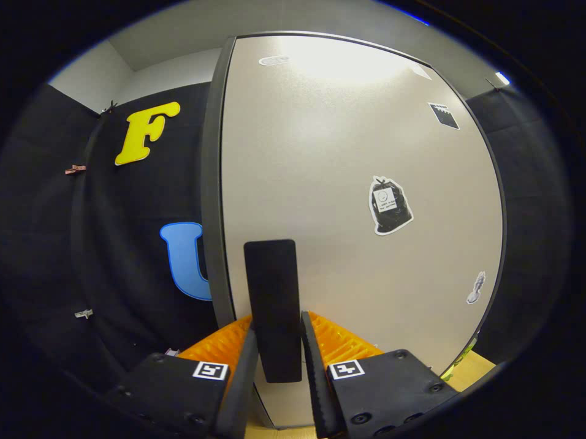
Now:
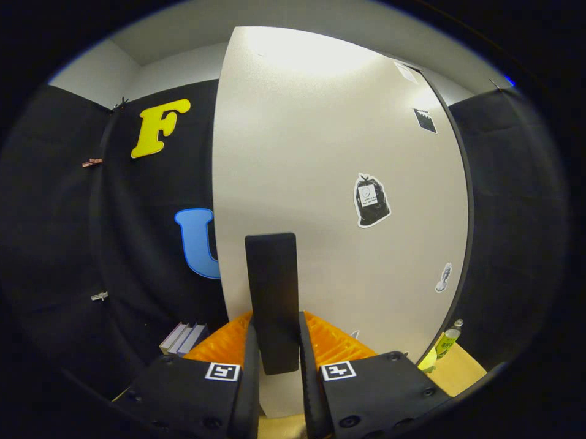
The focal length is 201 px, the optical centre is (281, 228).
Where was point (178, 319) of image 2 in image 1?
[167, 343]
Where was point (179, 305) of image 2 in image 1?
[168, 327]
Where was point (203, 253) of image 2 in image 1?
[192, 272]
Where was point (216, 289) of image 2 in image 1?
[208, 311]
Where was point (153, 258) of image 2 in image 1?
[138, 275]
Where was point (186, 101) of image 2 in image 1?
[176, 105]
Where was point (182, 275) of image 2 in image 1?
[170, 295]
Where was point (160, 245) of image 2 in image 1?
[144, 261]
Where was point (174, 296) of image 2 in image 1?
[162, 317]
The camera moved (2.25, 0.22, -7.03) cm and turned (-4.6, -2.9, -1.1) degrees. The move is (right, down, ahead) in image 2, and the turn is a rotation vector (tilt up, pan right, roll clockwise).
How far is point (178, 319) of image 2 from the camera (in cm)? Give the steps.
Match in image 1: (167, 343)
Lens distortion: too large to triangulate
Estimated depth: about 69.5 cm
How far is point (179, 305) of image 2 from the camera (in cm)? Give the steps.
Match in image 1: (168, 327)
Lens distortion: too large to triangulate
Estimated depth: about 68.9 cm
